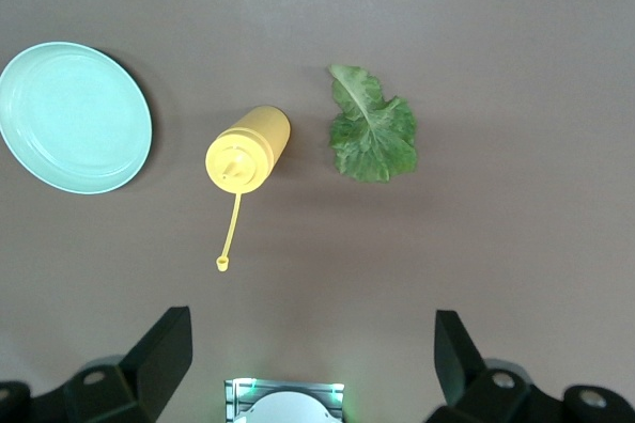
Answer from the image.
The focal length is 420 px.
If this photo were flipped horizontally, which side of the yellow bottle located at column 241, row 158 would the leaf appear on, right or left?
Left.
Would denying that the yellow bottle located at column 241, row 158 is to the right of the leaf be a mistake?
No.
